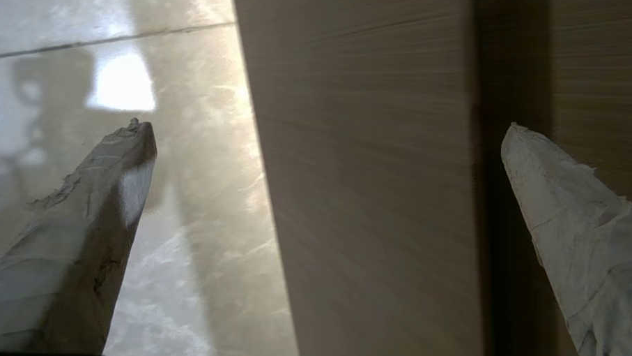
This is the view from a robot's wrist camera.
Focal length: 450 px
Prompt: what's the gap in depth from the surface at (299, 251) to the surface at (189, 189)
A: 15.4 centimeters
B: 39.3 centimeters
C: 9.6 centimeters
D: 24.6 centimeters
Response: D

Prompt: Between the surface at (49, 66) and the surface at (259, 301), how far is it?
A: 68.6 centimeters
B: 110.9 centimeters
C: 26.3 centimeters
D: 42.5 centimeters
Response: D

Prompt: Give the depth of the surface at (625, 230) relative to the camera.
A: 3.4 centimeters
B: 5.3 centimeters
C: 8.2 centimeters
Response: C

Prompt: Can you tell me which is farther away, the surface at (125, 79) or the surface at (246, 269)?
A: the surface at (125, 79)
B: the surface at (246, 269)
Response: B

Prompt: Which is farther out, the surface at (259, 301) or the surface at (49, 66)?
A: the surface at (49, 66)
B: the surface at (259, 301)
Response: B

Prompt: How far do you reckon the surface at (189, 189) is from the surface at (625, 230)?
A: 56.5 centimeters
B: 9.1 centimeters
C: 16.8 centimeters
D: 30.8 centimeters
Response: A

